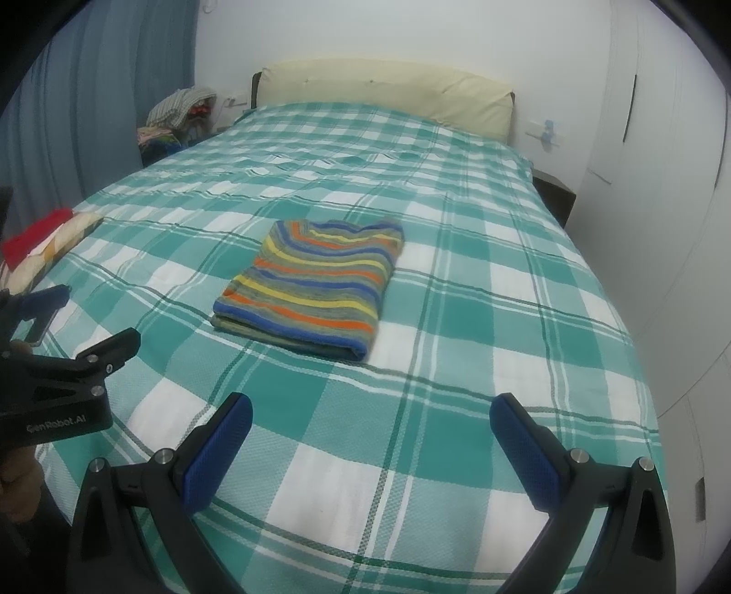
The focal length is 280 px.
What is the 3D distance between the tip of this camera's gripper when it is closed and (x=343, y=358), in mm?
144

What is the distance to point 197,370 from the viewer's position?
0.24m

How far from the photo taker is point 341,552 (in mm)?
143

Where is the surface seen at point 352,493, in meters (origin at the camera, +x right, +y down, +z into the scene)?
(-0.012, 0.135, 0.178)

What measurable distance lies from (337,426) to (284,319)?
12.7cm

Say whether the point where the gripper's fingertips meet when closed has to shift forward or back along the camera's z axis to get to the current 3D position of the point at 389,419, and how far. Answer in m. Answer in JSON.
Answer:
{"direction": "forward", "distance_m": 0.099}

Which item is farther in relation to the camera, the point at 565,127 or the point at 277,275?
the point at 565,127

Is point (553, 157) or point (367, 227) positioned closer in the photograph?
point (367, 227)

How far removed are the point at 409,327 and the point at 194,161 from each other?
1236 mm

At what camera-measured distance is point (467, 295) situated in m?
0.36

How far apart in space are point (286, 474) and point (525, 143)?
1.99 metres

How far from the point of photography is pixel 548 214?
0.70m

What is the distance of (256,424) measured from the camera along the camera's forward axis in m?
0.21

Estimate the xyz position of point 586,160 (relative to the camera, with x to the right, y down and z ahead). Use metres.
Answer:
(1.471, -1.031, 1.244)

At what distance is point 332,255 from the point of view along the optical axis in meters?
0.39

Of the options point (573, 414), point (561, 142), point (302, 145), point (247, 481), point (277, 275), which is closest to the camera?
point (247, 481)

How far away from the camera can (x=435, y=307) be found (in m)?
0.34

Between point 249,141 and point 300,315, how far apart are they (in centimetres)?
131.7

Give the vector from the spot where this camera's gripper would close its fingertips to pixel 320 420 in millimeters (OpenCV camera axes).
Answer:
(-42, 54, 92)

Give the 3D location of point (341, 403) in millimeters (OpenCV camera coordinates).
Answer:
(-24, 79, 235)

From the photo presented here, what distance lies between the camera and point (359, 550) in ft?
0.48

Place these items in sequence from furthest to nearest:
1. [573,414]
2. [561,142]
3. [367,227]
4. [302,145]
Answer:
[561,142] > [302,145] > [367,227] > [573,414]

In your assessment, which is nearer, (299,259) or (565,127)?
(299,259)

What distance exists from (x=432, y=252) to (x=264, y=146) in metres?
1.07

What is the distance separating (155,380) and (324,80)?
5.817 ft

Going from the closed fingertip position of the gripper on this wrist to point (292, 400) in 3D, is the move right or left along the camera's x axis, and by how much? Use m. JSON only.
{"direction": "left", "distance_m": 0.068}

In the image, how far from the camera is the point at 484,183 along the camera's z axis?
0.80 metres
